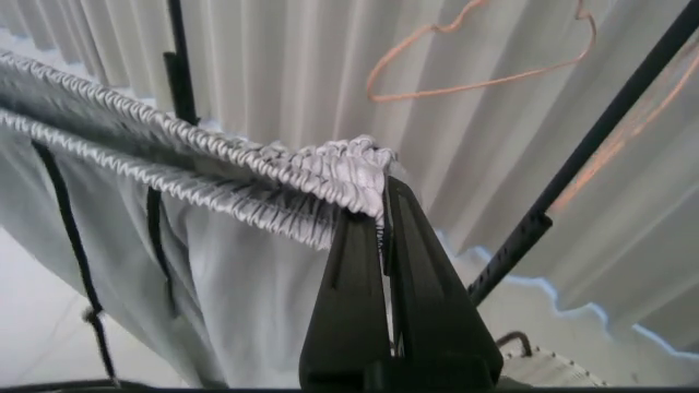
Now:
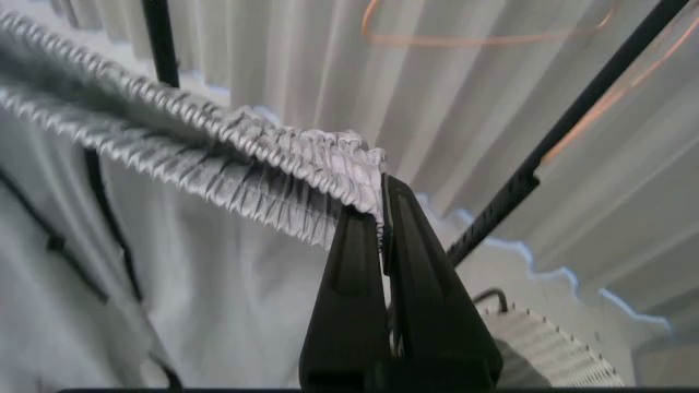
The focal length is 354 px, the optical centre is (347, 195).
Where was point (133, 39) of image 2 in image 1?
[157, 95]
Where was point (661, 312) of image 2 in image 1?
out of view
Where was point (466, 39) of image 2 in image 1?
[471, 82]
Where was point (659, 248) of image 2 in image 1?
[690, 280]
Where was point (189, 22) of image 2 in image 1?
[208, 77]
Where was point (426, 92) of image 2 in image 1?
[435, 133]
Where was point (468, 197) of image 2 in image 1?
[484, 233]
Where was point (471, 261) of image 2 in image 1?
[491, 300]
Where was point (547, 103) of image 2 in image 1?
[556, 138]
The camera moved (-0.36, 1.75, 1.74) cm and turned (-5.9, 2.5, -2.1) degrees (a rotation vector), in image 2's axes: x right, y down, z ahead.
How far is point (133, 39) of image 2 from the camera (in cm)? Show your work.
In image 1: (157, 95)
Lens distortion: small
Without the rotation = (157, 95) rotated by (5.9, -2.5, 2.1) degrees = (134, 43)
Disparity in y = 43 - 39 = 4 px, too small to triangulate
Estimated depth ≈ 157.0 cm
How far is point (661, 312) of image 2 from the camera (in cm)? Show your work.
In image 1: out of view, so can't triangulate
Estimated depth ≈ 127.7 cm
